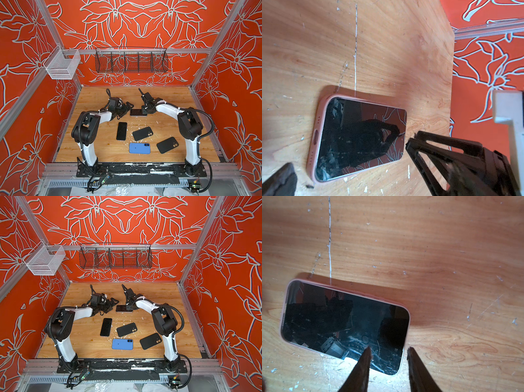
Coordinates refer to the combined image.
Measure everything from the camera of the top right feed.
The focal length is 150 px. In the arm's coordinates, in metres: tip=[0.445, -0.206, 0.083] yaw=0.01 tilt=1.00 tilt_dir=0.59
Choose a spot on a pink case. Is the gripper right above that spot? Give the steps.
Pink case: at (315, 138)
Where the gripper would land: (314, 147)
Offset right in the image ≈ 0.003 m
Offset up in the image ≈ 0.007 m
Image right, in the arm's axes = (cos(yaw), sin(yaw)) = (cos(0.01), sin(0.01)) = (1.000, 0.010)
Image up, in the arm's axes = (-sin(yaw), cos(yaw)) = (-0.010, 1.000)
Move = offset right × image right + offset up × image up = 0.003 × (1.000, 0.010) + 0.007 × (-0.010, 1.000) = (0.003, 0.007) m
Goal = tip + move = (0.445, -0.206) + (0.003, 0.007) = (0.448, -0.199) m
Distance to move = √(0.003² + 0.007²) = 0.008 m
Lined up (within 0.02 m)? 0.008 < 0.02, so yes
